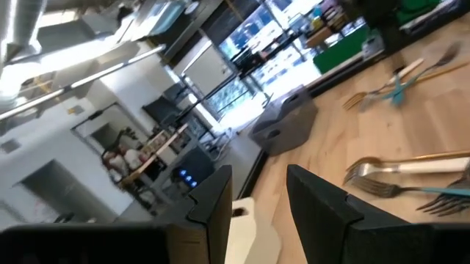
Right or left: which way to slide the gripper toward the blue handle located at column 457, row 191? Right.
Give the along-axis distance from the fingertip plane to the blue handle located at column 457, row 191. 0.111 m.
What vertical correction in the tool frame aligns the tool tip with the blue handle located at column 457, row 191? Down 0.082 m.
